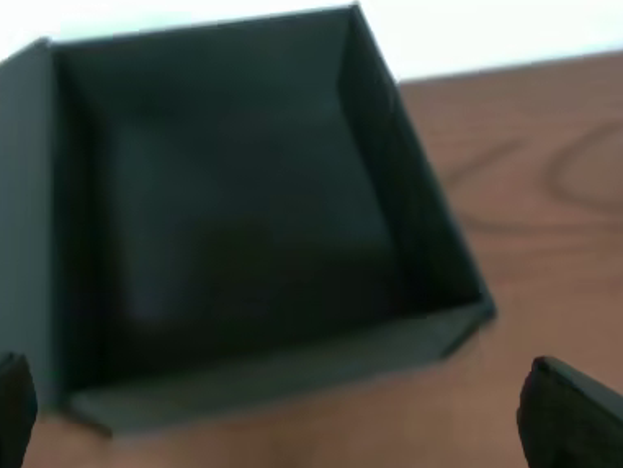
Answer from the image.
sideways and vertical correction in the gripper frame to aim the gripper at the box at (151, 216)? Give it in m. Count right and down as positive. -0.078, 0.086
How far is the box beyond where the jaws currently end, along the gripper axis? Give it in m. 0.223
